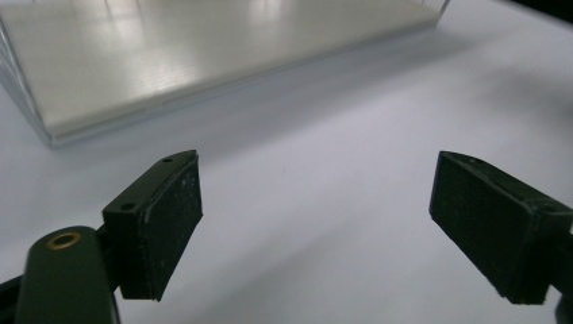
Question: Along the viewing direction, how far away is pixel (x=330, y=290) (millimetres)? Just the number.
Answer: 128

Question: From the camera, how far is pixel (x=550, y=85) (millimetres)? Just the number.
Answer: 288

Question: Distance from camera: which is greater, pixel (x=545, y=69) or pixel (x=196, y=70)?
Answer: pixel (x=545, y=69)

